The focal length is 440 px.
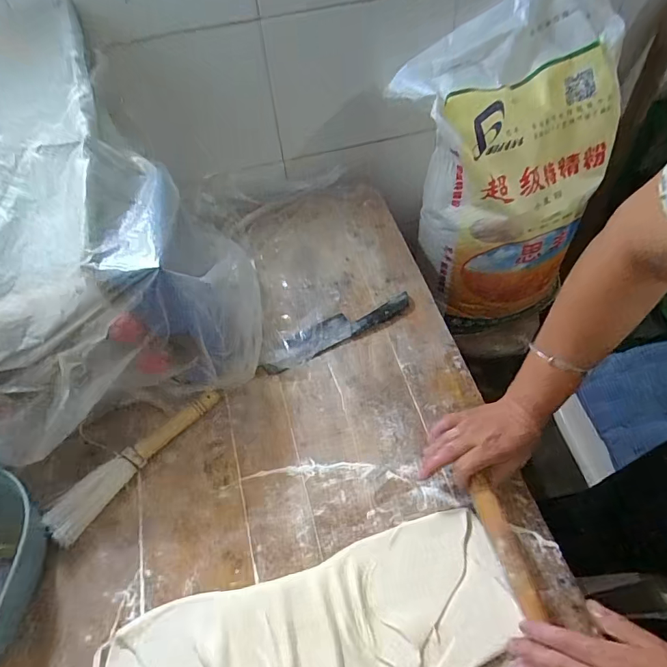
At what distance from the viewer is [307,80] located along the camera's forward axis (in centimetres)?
97.1

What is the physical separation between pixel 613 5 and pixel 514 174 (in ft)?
1.108

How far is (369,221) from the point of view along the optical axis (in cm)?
82.0

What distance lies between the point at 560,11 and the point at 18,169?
2.794 feet

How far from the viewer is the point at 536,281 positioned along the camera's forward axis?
3.116 ft

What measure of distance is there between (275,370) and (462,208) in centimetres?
46.7

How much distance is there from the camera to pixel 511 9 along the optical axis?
2.352 ft

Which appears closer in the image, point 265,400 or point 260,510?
point 260,510

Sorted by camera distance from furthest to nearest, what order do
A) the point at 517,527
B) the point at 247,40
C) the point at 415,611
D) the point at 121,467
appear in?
the point at 247,40
the point at 121,467
the point at 517,527
the point at 415,611

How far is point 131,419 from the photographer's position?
62.3 cm

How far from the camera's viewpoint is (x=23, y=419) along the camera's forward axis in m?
0.504

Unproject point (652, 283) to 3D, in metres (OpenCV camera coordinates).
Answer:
(0.303, -0.047, 0.417)

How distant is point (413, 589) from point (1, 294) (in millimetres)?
558

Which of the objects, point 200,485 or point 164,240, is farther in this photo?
point 200,485

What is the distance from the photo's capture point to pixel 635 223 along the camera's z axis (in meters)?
0.400

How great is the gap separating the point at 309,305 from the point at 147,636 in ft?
1.579

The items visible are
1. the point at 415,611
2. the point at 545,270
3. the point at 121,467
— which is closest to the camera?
the point at 415,611

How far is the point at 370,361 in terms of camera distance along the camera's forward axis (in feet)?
2.189

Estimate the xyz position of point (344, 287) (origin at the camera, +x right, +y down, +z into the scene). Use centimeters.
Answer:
(1.8, -7.8, 74.7)

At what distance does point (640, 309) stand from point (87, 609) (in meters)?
0.682

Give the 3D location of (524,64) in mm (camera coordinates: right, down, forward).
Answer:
(324, -456, 745)

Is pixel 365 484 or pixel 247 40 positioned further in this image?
pixel 247 40

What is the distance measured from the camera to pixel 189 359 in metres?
0.571
